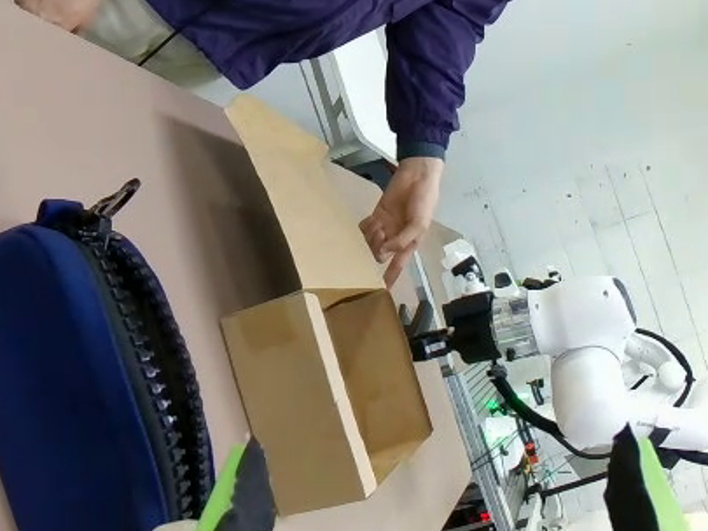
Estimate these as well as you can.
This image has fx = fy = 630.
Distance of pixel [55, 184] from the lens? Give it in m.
0.410m

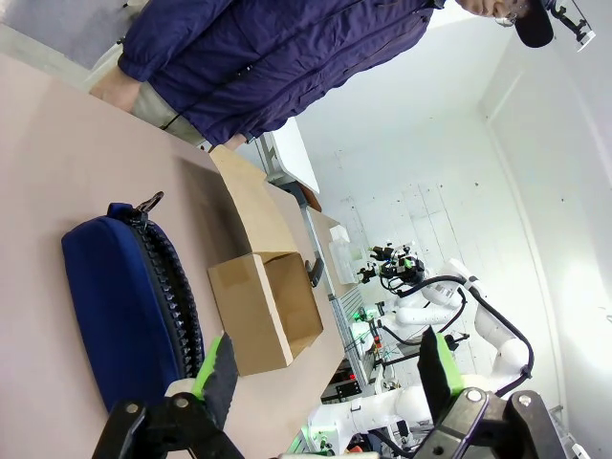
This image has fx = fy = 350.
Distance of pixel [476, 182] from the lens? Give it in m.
3.321m

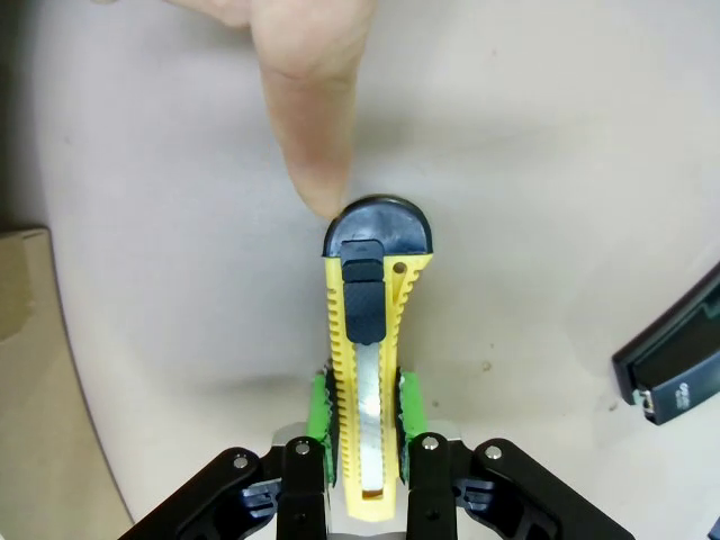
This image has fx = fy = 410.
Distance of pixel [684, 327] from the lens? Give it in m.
0.152m

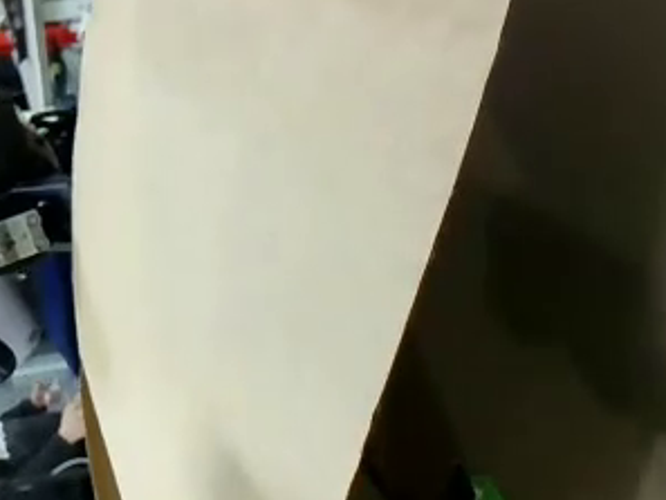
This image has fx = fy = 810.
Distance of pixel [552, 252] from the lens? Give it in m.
0.171m

